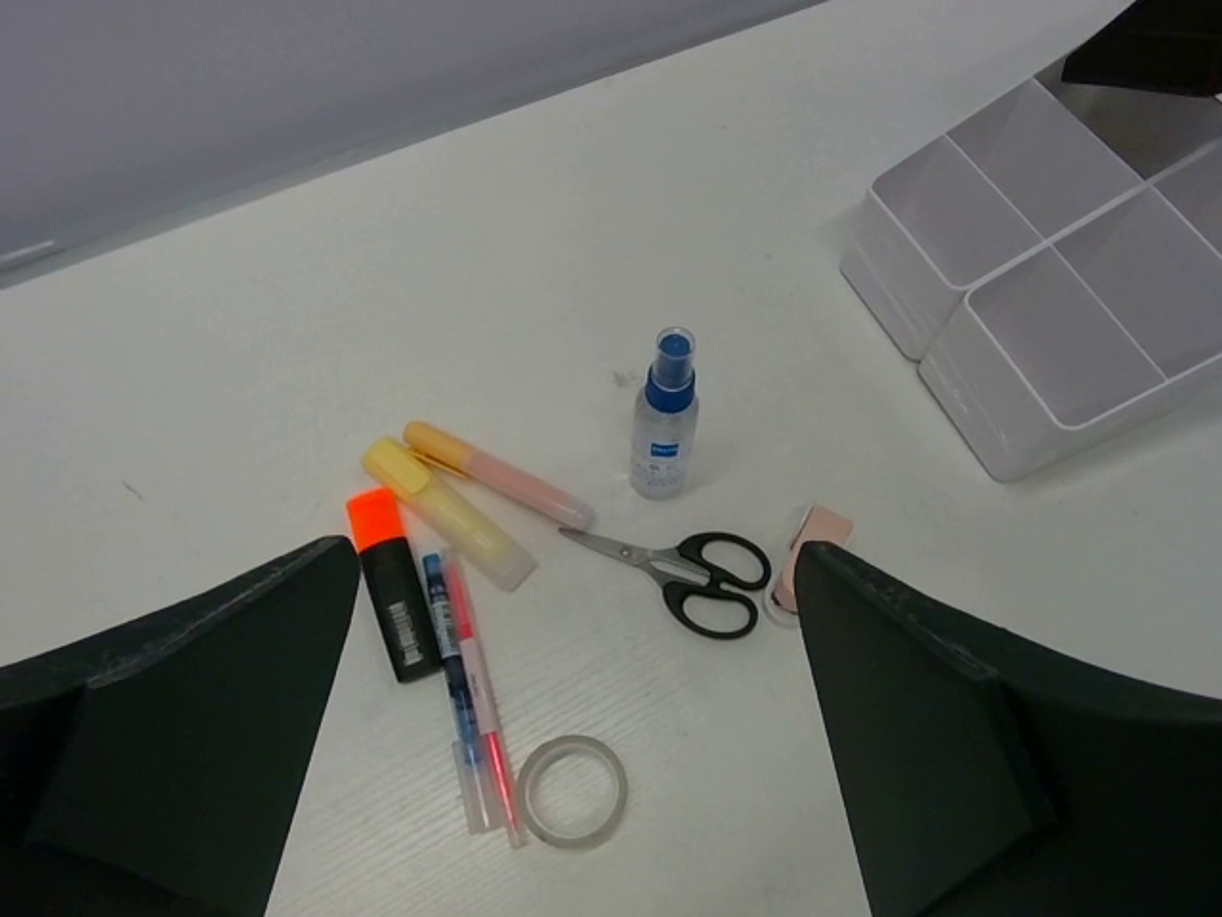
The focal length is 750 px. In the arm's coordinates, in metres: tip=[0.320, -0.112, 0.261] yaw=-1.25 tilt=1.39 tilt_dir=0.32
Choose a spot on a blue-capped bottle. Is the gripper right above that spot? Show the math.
Blue-capped bottle: pixel (663, 421)
Going straight down, the gripper lands at: (587, 747)
Gap right in the picture ≈ 0.035 m
Gap up in the picture ≈ 0.134 m
Picture right, in the arm's axes = (cos(yaw), sin(yaw)) = (cos(-1.25), sin(-1.25)) = (0.315, -0.949)
Picture up, in the arm's axes = (-sin(yaw), cos(yaw)) = (0.949, 0.315)
Move = gap right × picture right + gap up × picture up = 0.035 × (0.315, -0.949) + 0.134 × (0.949, 0.315) = (0.138, 0.009) m
New position = tip + move = (0.320, -0.112) + (0.138, 0.009) = (0.458, -0.103) m
Length of the move = √(0.138² + 0.009²) = 0.138 m
Lined up (within 0.02 m)? 0.138 ≥ 0.02, so no
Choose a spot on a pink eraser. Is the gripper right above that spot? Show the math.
Pink eraser: pixel (821, 526)
Going straight down, the gripper lands at: (587, 747)
Gap right in the picture ≈ 0.120 m
Gap up in the picture ≈ 0.105 m
Picture right, in the arm's axes = (cos(yaw), sin(yaw)) = (cos(-1.25), sin(-1.25)) = (0.315, -0.949)
Picture up, in the arm's axes = (-sin(yaw), cos(yaw)) = (0.949, 0.315)
Move = gap right × picture right + gap up × picture up = 0.120 × (0.315, -0.949) + 0.105 × (0.949, 0.315) = (0.137, -0.081) m
New position = tip + move = (0.320, -0.112) + (0.137, -0.081) = (0.457, -0.193) m
Length of the move = √(0.137² + (-0.081)²) = 0.159 m
Lined up (within 0.02 m)? 0.159 ≥ 0.02, so no
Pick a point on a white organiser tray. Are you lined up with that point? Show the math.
White organiser tray: pixel (1033, 256)
Going straight down, the gripper lands at: (587, 747)
Gap right in the picture ≈ 0.236 m
Gap up in the picture ≈ 0.235 m
Picture right, in the arm's axes = (cos(yaw), sin(yaw)) = (cos(-1.25), sin(-1.25)) = (0.315, -0.949)
Picture up, in the arm's axes = (-sin(yaw), cos(yaw)) = (0.949, 0.315)
Move = gap right × picture right + gap up × picture up = 0.236 × (0.315, -0.949) + 0.235 × (0.949, 0.315) = (0.297, -0.150) m
New position = tip + move = (0.320, -0.112) + (0.297, -0.150) = (0.617, -0.262) m
Length of the move = √(0.297² + (-0.150)²) = 0.333 m
Lined up (within 0.02 m)? 0.333 ≥ 0.02, so no
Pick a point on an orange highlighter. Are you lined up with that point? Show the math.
Orange highlighter: pixel (430, 444)
Going straight down, the gripper lands at: (587, 747)
Gap right in the picture ≈ -0.090 m
Gap up in the picture ≈ 0.160 m
Picture right, in the arm's axes = (cos(yaw), sin(yaw)) = (cos(-1.25), sin(-1.25)) = (0.315, -0.949)
Picture up, in the arm's axes = (-sin(yaw), cos(yaw)) = (0.949, 0.315)
Move = gap right × picture right + gap up × picture up = -0.090 × (0.315, -0.949) + 0.160 × (0.949, 0.315) = (0.123, 0.136) m
New position = tip + move = (0.320, -0.112) + (0.123, 0.136) = (0.443, 0.024) m
Length of the move = √(0.123² + 0.136²) = 0.183 m
Lined up (within 0.02 m)? 0.183 ≥ 0.02, so no
